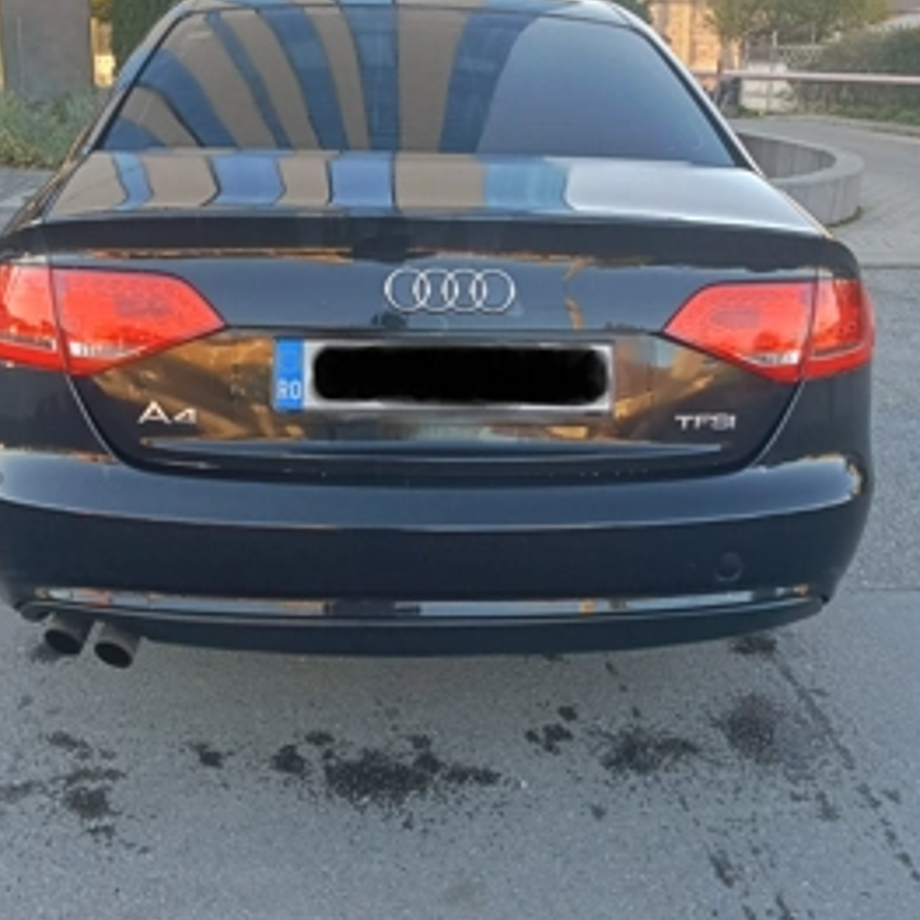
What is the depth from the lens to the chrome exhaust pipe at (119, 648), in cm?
186.4
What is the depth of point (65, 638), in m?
1.817
